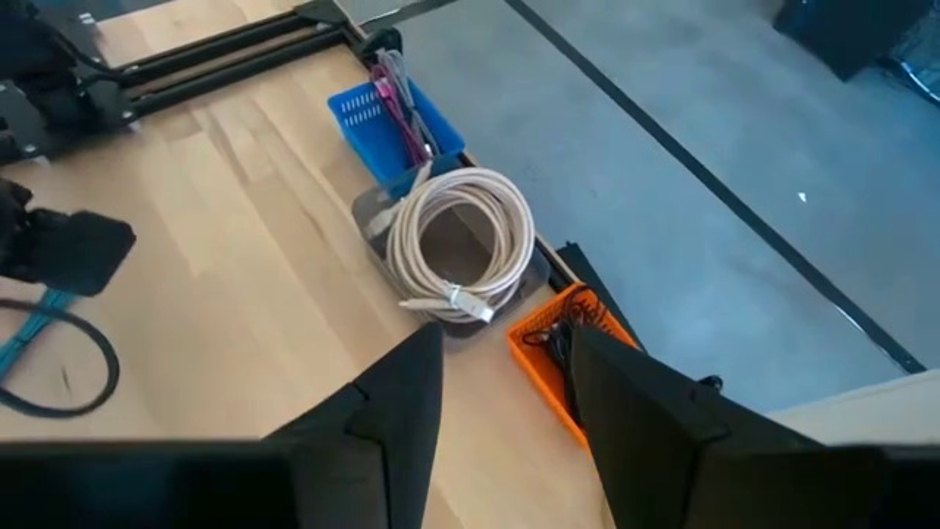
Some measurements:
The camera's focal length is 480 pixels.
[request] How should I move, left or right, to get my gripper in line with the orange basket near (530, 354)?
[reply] right
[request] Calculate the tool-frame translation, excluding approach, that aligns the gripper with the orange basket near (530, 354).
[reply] 5.9 centimeters right, 22.8 centimeters down
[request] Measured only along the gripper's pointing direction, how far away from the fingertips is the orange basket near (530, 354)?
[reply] 36.5 centimeters
